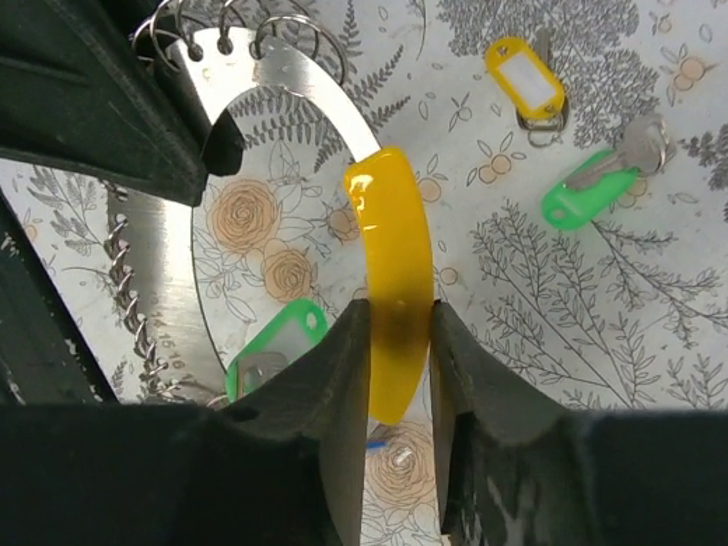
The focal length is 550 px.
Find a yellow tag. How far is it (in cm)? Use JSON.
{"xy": [525, 79], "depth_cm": 25.8}
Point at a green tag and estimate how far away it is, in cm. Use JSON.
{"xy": [569, 209], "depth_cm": 23.8}
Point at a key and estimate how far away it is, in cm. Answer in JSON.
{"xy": [643, 150], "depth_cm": 24.1}
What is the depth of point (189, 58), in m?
0.14
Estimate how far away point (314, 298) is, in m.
0.27
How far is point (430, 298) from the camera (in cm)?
14.2
